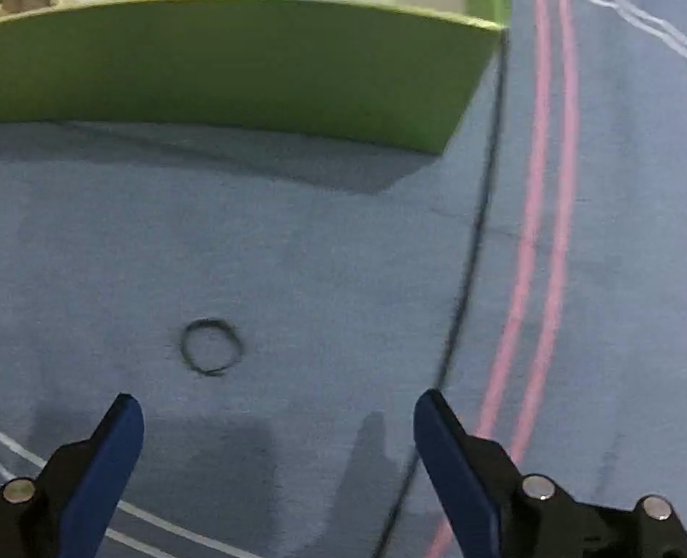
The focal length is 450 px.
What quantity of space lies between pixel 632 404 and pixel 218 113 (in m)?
0.19

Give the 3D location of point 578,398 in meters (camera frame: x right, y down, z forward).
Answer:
(0.088, 0.043, 0.146)

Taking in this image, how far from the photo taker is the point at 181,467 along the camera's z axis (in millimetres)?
136

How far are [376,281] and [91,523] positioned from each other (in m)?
0.11

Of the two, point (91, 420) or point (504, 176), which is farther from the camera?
point (504, 176)

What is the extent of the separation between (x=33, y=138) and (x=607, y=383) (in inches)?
10.21

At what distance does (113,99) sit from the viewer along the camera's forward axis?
14.3cm

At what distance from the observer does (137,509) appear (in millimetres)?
131

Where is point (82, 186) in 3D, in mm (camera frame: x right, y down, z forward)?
(-102, -37, 154)

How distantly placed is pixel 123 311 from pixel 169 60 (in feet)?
0.29

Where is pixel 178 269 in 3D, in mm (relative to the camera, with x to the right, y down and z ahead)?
(-57, -3, 149)

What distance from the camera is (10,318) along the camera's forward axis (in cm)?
14.2

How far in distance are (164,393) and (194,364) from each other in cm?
1.5

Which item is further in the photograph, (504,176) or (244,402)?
(504,176)

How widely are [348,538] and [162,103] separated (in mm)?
167

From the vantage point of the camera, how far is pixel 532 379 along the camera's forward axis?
14.7 cm

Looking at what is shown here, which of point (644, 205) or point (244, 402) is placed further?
point (644, 205)

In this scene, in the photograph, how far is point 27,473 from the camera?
0.13 metres

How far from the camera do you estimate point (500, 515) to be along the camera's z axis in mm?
70

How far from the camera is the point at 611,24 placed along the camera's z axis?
18.4cm

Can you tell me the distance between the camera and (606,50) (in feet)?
0.59
